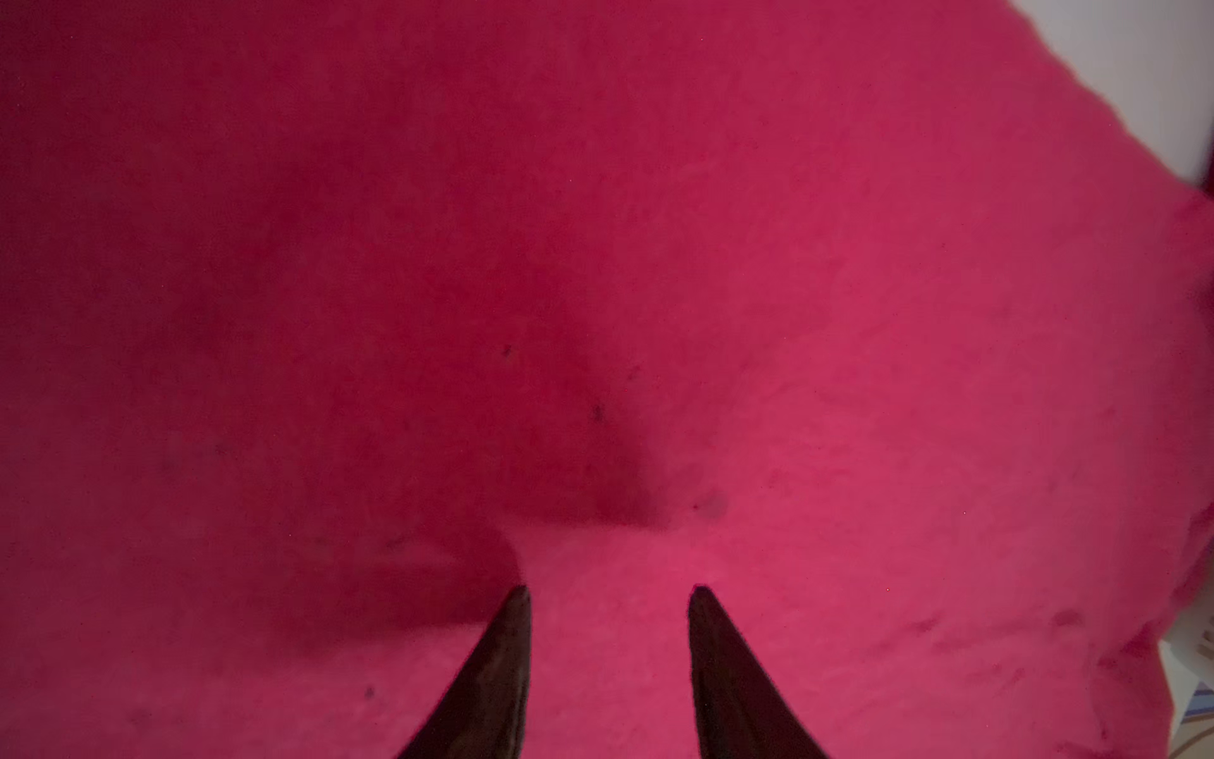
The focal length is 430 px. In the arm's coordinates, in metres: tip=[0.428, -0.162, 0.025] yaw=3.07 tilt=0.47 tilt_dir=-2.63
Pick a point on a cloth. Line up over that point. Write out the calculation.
Cloth: at (613, 304)
Going straight down, the gripper lands at: (582, 575)
Gap right in the picture ≈ 0.007 m
Gap up in the picture ≈ 0.064 m
Picture right, in the arm's axes = (cos(yaw), sin(yaw)) = (cos(3.07), sin(3.07)) = (-0.997, 0.072)
Picture up, in the arm's axes = (-sin(yaw), cos(yaw)) = (-0.072, -0.997)
Move = gap right × picture right + gap up × picture up = 0.007 × (-0.997, 0.072) + 0.064 × (-0.072, -0.997) = (-0.012, -0.063) m
Goal = tip + move = (0.428, -0.162) + (-0.012, -0.063) = (0.416, -0.225) m
Length of the move = √((-0.012)² + (-0.063)²) = 0.064 m
Lined up to begin with (within 0.02 m)? 0.064 ≥ 0.02, so no
